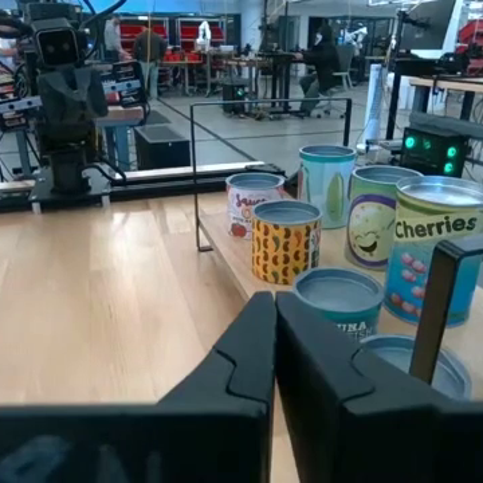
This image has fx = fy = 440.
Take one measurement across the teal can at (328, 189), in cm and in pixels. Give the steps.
Actual size ≈ 9.8 cm
Endpoints: (328, 145), (328, 227)
Size in the image = 227 - 145 = 82 px
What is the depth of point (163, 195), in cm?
76.0
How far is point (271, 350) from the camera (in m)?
0.073
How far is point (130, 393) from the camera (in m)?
0.324
